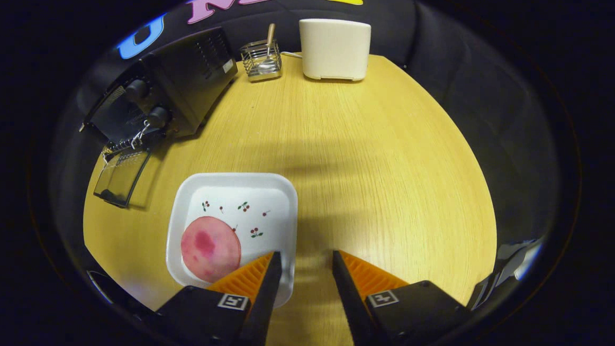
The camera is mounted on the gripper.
> Estimate how far from the lens the point at column 447, row 126 is.
A. 23 cm
B. 16 cm
C. 12 cm
D. 32 cm
A. 23 cm
> Tell me the distance from the viewpoint to the food seen at column 209, row 248.
A. 9 cm
B. 15 cm
C. 6 cm
B. 15 cm
> Give me the depth of the point at column 206, row 206.
A. 3 cm
B. 18 cm
C. 5 cm
D. 9 cm
B. 18 cm
> Estimate the distance from the camera to the white square plate seen at column 260, row 198.
A. 18 cm
B. 9 cm
A. 18 cm
> How far away from the viewer does the point at column 389, row 298 sit?
A. 11 cm
B. 6 cm
C. 23 cm
B. 6 cm
